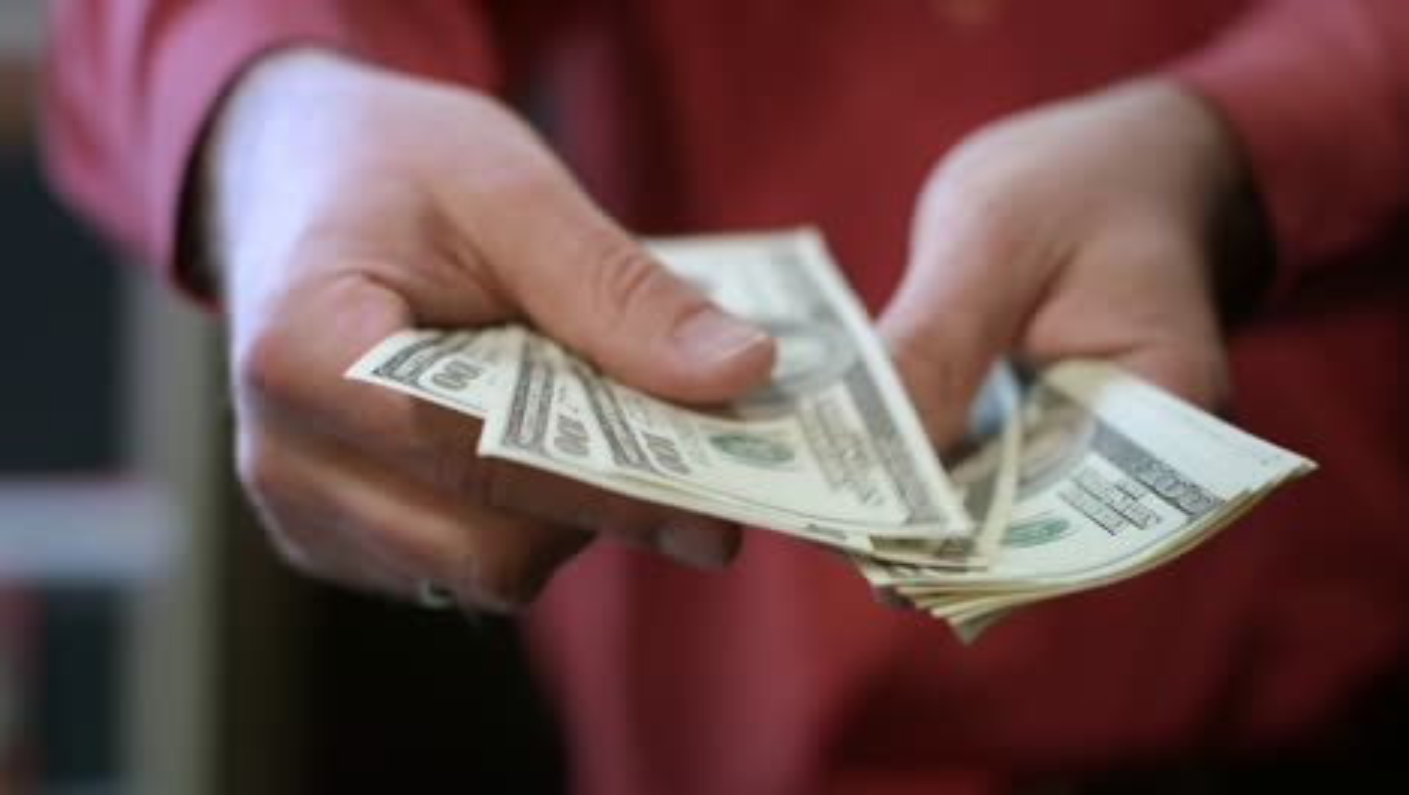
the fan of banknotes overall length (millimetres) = 230
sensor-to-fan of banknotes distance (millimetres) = 651
